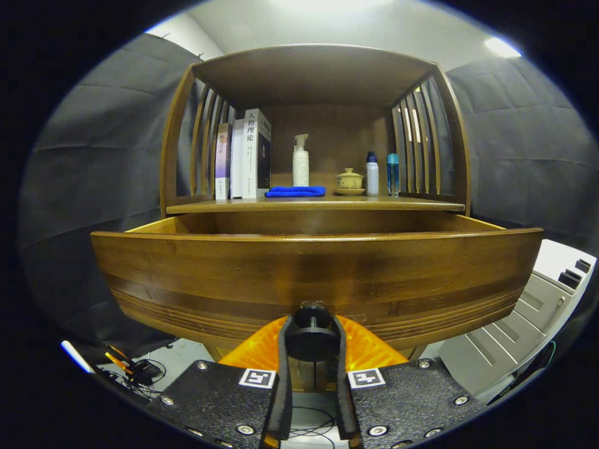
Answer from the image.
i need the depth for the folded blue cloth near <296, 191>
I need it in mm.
488 mm
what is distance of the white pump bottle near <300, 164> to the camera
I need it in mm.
516 mm
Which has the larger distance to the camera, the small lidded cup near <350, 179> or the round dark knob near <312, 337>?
The small lidded cup
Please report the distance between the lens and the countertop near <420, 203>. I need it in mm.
276 mm
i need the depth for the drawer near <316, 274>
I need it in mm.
142 mm
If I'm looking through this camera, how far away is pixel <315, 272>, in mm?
142 mm
